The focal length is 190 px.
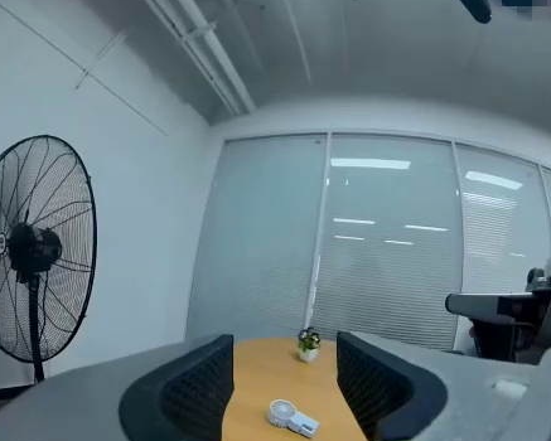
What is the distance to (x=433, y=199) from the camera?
121.0 centimetres

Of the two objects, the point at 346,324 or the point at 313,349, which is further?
the point at 346,324

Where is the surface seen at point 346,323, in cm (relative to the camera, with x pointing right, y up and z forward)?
(49.6, -72.3, 118.0)

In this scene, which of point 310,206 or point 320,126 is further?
point 320,126

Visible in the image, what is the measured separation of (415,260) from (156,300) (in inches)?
84.32

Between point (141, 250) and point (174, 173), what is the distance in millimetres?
788

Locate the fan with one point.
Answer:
(293, 417)

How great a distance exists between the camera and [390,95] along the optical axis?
62.68 inches

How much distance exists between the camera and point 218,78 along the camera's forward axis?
1653 mm

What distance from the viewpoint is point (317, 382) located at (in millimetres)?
564

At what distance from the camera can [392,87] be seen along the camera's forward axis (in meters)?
1.61

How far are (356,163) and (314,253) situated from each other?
33.03 inches

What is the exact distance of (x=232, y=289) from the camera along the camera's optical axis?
5.076 feet

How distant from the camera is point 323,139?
167.7 centimetres

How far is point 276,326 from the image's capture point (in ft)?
4.37

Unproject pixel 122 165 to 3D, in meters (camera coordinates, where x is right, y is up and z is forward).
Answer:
(-1.183, 0.445, 1.268)

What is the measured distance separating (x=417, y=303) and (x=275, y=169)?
62.55 inches
